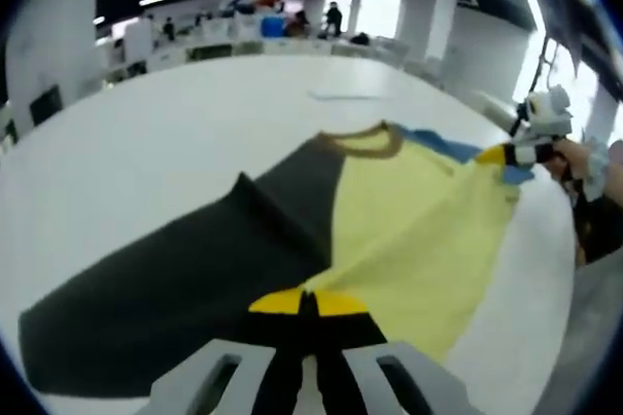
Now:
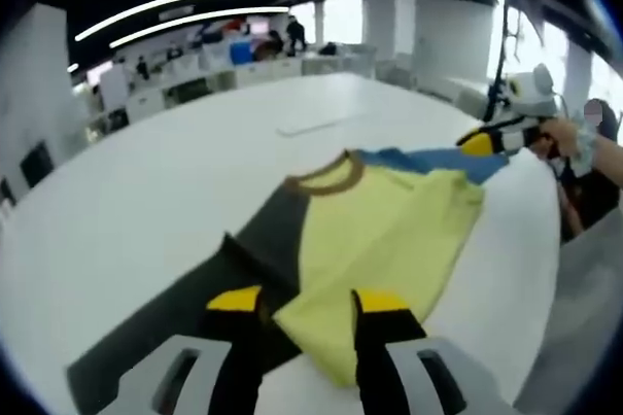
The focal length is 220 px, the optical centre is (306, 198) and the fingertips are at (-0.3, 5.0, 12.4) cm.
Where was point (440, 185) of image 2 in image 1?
[479, 175]
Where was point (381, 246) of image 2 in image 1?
[423, 226]
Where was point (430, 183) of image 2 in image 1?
[470, 171]
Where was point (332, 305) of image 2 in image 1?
[370, 285]
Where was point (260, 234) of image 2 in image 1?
[283, 183]
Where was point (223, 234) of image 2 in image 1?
[239, 174]
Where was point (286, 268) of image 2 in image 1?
[314, 228]
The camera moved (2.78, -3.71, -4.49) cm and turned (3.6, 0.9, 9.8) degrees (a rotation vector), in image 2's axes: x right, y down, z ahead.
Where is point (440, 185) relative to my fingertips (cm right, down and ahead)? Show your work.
Match in image 1: (479, 175)
Lens distortion: too large to triangulate
Depth ~ 27.1 cm
Right of the camera ~ 19.0 cm
Down from the camera ~ -1.8 cm
From the fingertips = (right, down, depth) - fingertips = (19.0, -1.8, 27.1) - (-0.3, 5.0, 12.4) = (19.3, -6.8, 14.7) cm
Would closing now pinch that exact spot? no
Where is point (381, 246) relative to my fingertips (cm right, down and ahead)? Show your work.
Match in image 1: (423, 226)
Lens distortion: too large to triangulate
Depth ~ 22.9 cm
Right of the camera ~ 8.3 cm
Down from the camera ~ 5.3 cm
From the fingertips = (right, down, depth) - fingertips = (8.3, 5.3, 22.9) - (-0.3, 5.0, 12.4) = (8.6, 0.3, 10.5) cm
Would closing now pinch that exact spot? no
